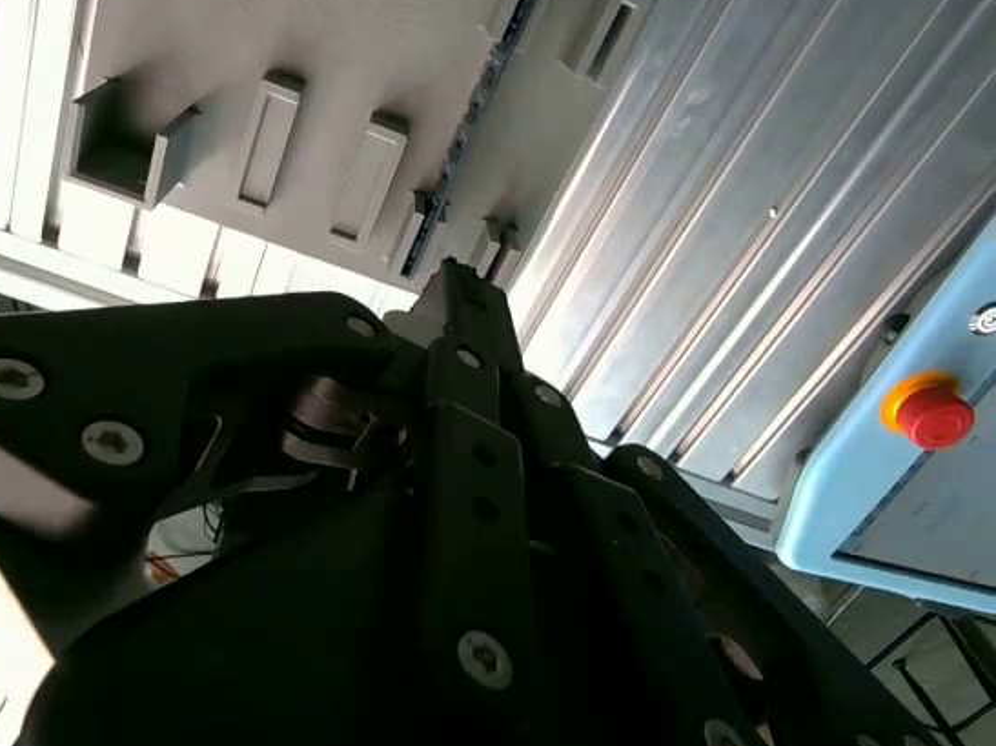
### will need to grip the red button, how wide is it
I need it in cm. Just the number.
2.9

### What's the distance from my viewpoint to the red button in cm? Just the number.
32.8

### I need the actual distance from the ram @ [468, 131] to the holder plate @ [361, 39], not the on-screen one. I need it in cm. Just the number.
5.8

